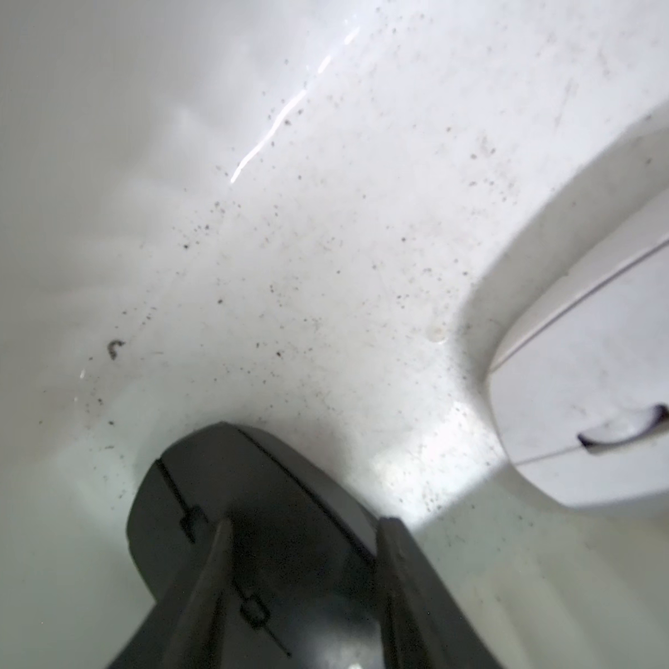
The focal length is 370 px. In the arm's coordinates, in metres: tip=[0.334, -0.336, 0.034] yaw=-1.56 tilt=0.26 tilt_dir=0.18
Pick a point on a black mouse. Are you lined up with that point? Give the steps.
Black mouse: pixel (280, 509)
Where the gripper would land: (308, 537)
Gap right in the image: about -0.007 m
Gap up in the image: about 0.007 m
Image right, in the arm's axes = (cos(yaw), sin(yaw)) = (cos(-1.56), sin(-1.56)) = (0.011, -1.000)
Image up, in the arm's axes = (-sin(yaw), cos(yaw)) = (1.000, 0.011)
Move = gap right * image right + gap up * image up = -0.007 * (0.011, -1.000) + 0.007 * (1.000, 0.011) = (0.007, 0.007) m
New position = tip + move = (0.334, -0.336) + (0.007, 0.007) = (0.341, -0.329) m
Distance to move = sqrt(0.007^2 + 0.007^2) = 0.010 m
Lined up (within 0.02 m)? 0.010 < 0.02, so yes
